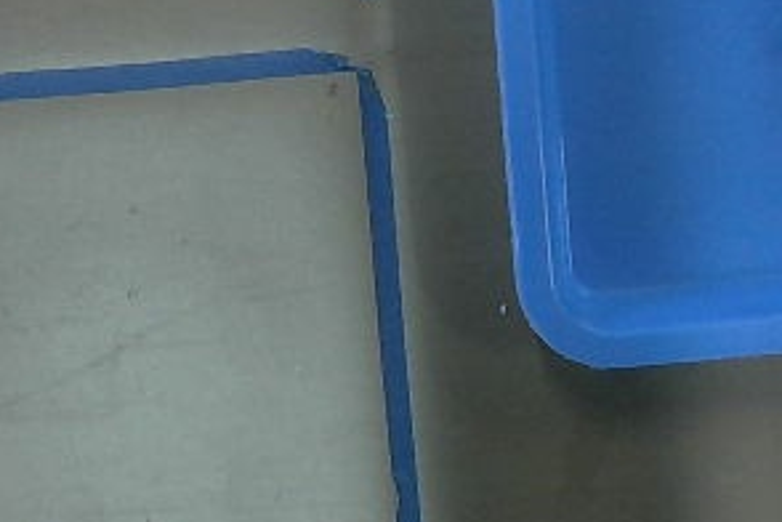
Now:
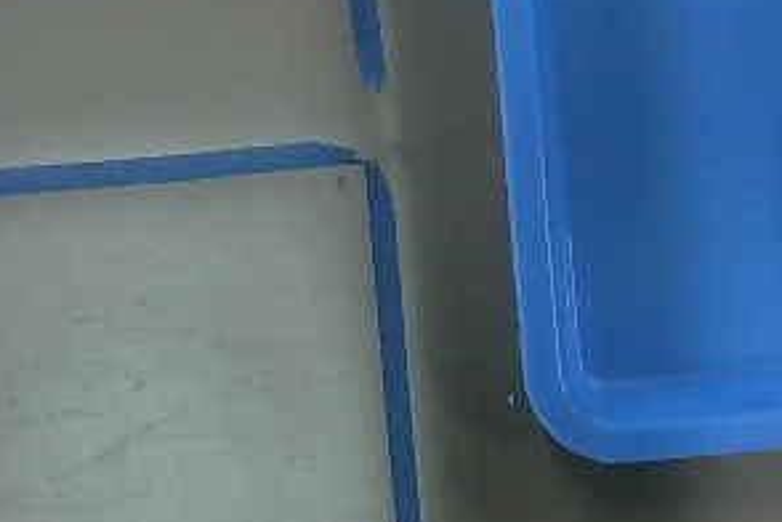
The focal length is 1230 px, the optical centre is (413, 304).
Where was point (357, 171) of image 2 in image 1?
[350, 79]
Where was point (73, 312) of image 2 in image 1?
[64, 219]
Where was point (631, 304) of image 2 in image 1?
[624, 213]
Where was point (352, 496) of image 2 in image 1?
[344, 405]
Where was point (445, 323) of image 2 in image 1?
[438, 231]
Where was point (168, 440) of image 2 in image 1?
[161, 348]
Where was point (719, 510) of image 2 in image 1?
[710, 419]
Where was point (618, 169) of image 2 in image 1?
[612, 75]
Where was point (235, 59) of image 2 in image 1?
out of view
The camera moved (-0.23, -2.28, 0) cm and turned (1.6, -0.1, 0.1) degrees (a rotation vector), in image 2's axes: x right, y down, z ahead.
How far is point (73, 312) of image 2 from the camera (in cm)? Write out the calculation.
Same point in image 1: (64, 219)
Lens distortion: small
Corrected for the turn = (64, 219) rotated by (-1.6, 0.1, -0.1) degrees = (67, 254)
Shift in y = 254 − 312 = -58 px
Pixels from centre = 254 − 304 = -50 px
Depth = (focal length × move down − pixels from centre × move ahead) / shift = (1230 × (-2.28) − (-50) × 0) / (-58) = (-2804.4 − 0) / (-58) = -2804.4 / (-58) = 48.4 cm
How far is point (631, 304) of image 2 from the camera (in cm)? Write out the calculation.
Same point in image 1: (624, 213)
Lens distortion: small
Corrected for the turn = (624, 213) rotated by (-1.6, 0.1, -0.1) degrees = (626, 247)
Shift in y = 247 − 304 = -57 px
Pixels from centre = 247 − 304 = -57 px
Depth = (focal length × move down − pixels from centre × move ahead) / shift = (1230 × (-2.28) − (-57) × 0) / (-57) = (-2804.4 − 0) / (-57) = -2804.4 / (-57) = 49.2 cm
